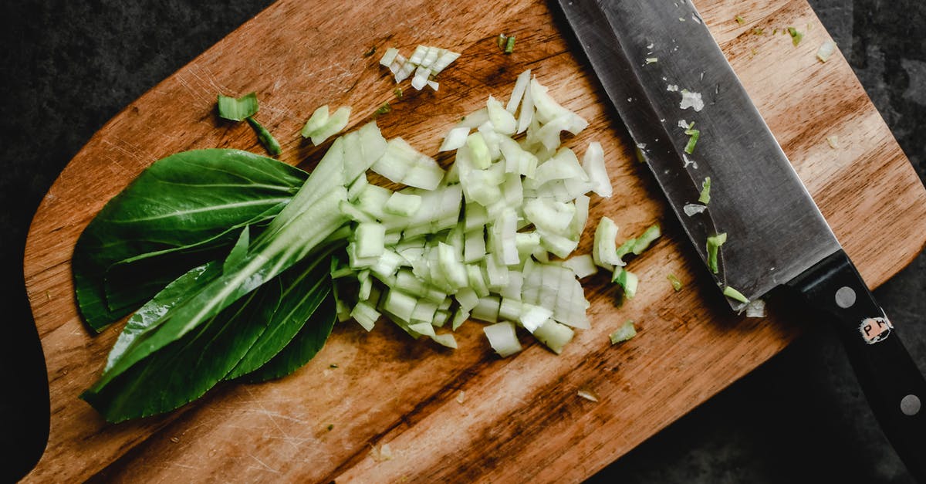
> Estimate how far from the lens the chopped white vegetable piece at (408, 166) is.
About 30.4 centimeters
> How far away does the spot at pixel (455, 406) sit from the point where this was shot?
About 31.2 centimeters
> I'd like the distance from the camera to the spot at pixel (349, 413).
About 31.0 centimeters
